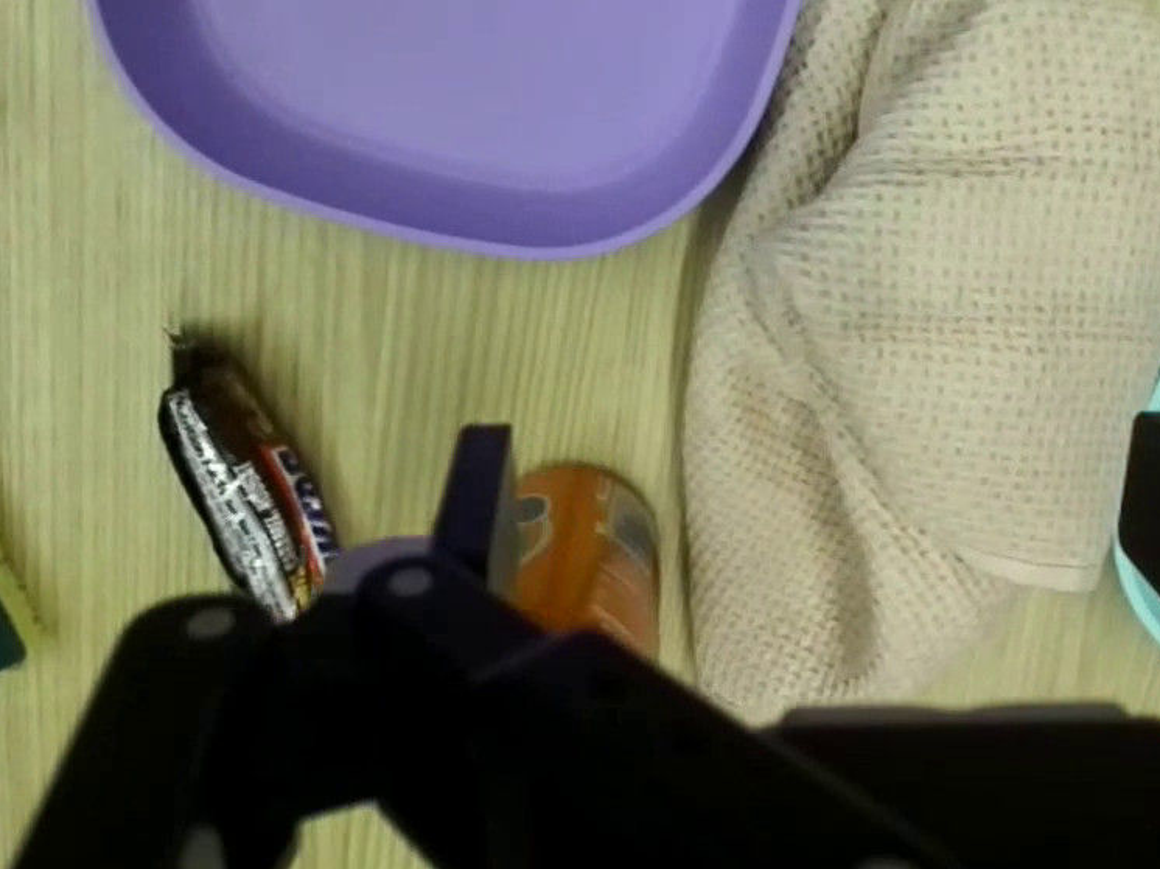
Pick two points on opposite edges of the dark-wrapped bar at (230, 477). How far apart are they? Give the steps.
True span ≈ 3.2 cm
Opposite edges: (191, 500), (290, 443)
Span in pixels = √((290 - 191)² + (500 - 443)²) = 114 px
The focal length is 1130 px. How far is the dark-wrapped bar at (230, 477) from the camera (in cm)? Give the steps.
Depth = focal length · true span / span in pixels = 1130 · 3.2 / 114 = 31.7 cm
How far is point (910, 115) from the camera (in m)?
0.27
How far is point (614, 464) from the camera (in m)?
0.35
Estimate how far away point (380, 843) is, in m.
0.39
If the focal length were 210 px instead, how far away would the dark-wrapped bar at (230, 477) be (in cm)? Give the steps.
Depth = focal length · true span / span in pixels = 210 · 3.2 / 114 = 5.9 cm
